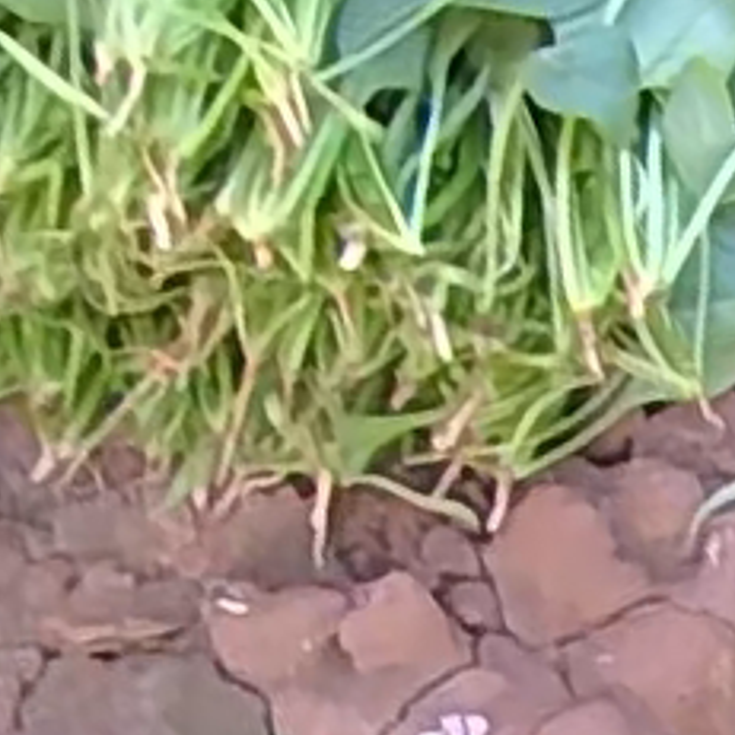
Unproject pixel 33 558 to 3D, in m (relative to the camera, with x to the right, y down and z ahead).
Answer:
(-0.105, 0.060, 0.622)

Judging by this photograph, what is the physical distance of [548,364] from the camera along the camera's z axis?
1.878 ft

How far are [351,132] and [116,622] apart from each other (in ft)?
0.573

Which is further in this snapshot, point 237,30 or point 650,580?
point 650,580

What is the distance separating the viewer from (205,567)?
2.030 ft

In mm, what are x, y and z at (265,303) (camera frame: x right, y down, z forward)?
(-31, -20, 588)

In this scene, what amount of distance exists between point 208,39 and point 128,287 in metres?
0.086

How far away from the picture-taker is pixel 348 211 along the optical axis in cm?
54.3

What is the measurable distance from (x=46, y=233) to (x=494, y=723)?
0.642 feet

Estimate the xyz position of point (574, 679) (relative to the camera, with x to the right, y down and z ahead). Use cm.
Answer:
(6.3, 9.4, 58.0)

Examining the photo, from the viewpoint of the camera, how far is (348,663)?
57.9 cm

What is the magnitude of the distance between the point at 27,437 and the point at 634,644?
213mm

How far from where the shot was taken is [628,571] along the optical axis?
1.939 feet

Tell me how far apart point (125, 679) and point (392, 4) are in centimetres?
22.0

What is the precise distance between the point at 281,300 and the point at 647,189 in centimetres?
11.9

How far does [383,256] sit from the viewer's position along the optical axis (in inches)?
21.79

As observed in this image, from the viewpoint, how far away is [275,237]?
1.773 feet

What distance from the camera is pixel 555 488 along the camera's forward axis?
0.589m

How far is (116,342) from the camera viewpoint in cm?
59.4
